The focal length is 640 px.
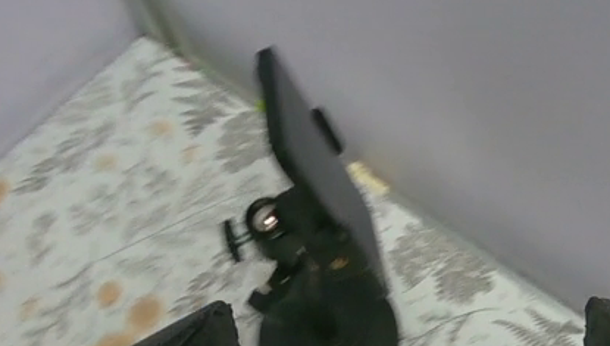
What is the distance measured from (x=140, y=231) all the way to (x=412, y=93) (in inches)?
10.83

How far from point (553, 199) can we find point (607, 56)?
14.6cm

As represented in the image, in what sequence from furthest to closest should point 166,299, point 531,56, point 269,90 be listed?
point 166,299 > point 531,56 > point 269,90

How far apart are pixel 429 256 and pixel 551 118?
0.190 meters

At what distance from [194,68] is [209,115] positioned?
0.064 metres

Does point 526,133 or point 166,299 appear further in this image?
point 166,299

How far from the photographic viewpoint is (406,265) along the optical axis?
521mm

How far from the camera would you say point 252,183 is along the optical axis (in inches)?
23.25

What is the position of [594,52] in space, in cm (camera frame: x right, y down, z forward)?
(14.6, -6.2, 30.8)

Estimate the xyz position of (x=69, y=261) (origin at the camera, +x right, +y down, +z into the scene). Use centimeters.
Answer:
(-19.9, 7.8, 58.3)

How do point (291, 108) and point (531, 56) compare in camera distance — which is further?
point (531, 56)

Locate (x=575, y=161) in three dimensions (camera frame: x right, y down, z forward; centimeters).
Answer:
(16.9, -0.8, 38.0)

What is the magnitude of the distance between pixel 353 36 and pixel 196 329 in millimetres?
368

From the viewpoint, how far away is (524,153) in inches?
16.34

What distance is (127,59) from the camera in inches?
27.34

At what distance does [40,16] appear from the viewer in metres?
0.631

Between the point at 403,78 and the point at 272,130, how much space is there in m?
0.197

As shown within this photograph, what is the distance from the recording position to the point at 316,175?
0.302 metres

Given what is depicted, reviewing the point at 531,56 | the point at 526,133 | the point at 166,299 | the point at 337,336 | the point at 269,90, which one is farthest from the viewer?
the point at 166,299

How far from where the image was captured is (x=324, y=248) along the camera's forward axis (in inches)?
11.93

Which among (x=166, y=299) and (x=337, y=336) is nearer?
(x=337, y=336)

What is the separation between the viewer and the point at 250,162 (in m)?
0.602

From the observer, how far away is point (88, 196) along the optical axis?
0.614 metres
